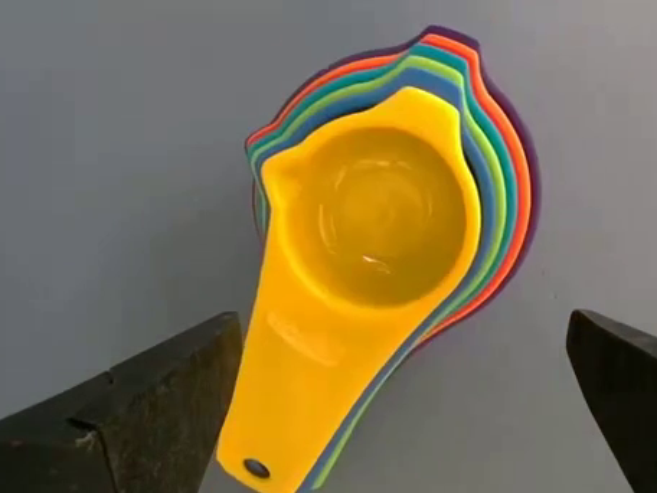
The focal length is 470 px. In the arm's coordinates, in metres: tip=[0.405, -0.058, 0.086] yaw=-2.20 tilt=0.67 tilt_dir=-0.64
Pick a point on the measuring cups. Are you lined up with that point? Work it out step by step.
Measuring cups: pixel (382, 237)
Going straight down, the gripper lands at: (418, 342)
Gap right in the picture ≈ -0.009 m
Gap up in the picture ≈ 0.026 m
Picture right, in the arm's axes = (cos(yaw), sin(yaw)) = (cos(-2.20), sin(-2.20)) = (-0.589, -0.808)
Picture up, in the arm's axes = (-sin(yaw), cos(yaw)) = (0.808, -0.589)
Move = gap right × picture right + gap up × picture up = -0.009 × (-0.589, -0.808) + 0.026 × (0.808, -0.589) = (0.026, -0.008) m
New position = tip + move = (0.405, -0.058) + (0.026, -0.008) = (0.431, -0.066) m
Length of the move = √(0.026² + (-0.008)²) = 0.027 m
Lined up (within 0.02 m)? 0.027 ≥ 0.02, so no
